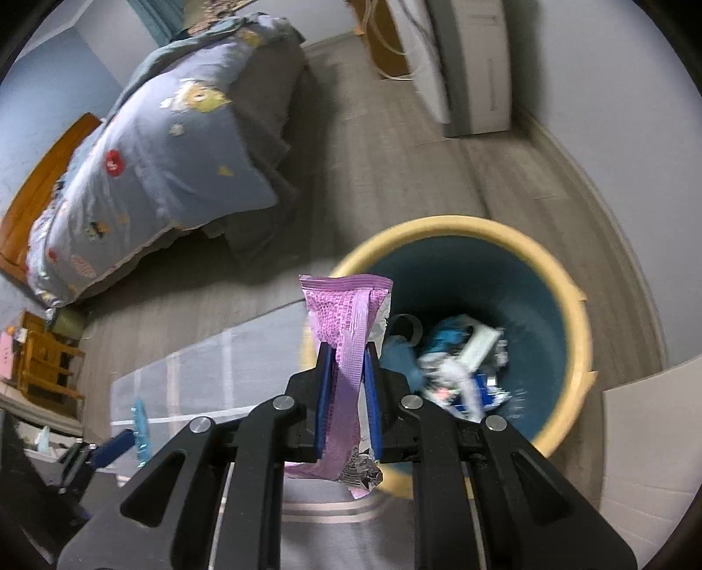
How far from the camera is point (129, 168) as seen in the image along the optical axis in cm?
42.2

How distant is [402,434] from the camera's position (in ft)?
0.21

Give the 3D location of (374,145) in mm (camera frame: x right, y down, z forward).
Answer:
(83, -448, 766)

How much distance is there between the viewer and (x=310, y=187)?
2.497ft

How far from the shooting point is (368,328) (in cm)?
12.3

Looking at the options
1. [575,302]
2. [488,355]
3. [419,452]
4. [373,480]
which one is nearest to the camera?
[419,452]

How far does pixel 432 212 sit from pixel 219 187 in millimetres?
467

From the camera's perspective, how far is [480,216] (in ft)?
1.76

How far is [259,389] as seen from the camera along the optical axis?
10.85 inches

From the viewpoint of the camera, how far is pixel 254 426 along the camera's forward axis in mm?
64

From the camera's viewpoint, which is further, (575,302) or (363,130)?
(363,130)

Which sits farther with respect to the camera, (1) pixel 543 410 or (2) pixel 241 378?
(2) pixel 241 378

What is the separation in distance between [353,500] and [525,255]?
0.912 feet

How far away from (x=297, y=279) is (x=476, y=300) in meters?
0.41

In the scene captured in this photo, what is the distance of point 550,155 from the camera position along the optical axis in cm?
51.0

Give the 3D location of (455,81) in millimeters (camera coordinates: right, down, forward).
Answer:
(280, -535, 508)

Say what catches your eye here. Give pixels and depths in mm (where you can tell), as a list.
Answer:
- grey wood floor [395, 153]: 714 mm
- patterned blue duvet [166, 150]: 396 mm
- white appliance [465, 65]
- bin [570, 351]: 166 mm
- pink wrapper [347, 319]: 125 mm

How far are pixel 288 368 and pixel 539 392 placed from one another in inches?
10.57
